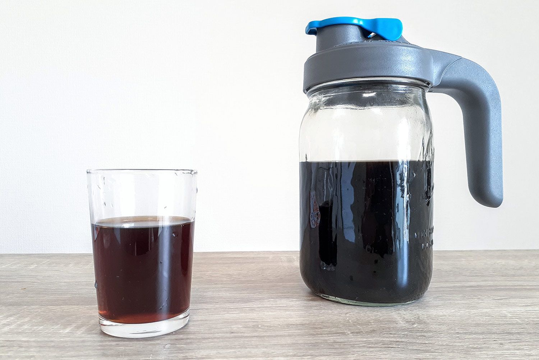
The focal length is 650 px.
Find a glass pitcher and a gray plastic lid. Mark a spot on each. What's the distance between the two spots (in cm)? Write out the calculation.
Glass pitcher: at (381, 157), depth ≈ 46.1 cm
Gray plastic lid: at (421, 65), depth ≈ 45.0 cm
Difference across the image ≈ 6.9 cm
Depth difference = 46.1 - 45.0 = 1.1 cm
Distance = √(difference across the image² + depth difference²) = √(6.9² + 1.1²) = 7.0 cm
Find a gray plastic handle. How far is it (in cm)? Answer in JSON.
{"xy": [475, 122], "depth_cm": 49.8}
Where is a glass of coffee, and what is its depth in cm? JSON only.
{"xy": [143, 248], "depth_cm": 40.0}
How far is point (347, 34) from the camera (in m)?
0.457
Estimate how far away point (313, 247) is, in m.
0.471
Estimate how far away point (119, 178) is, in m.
0.397
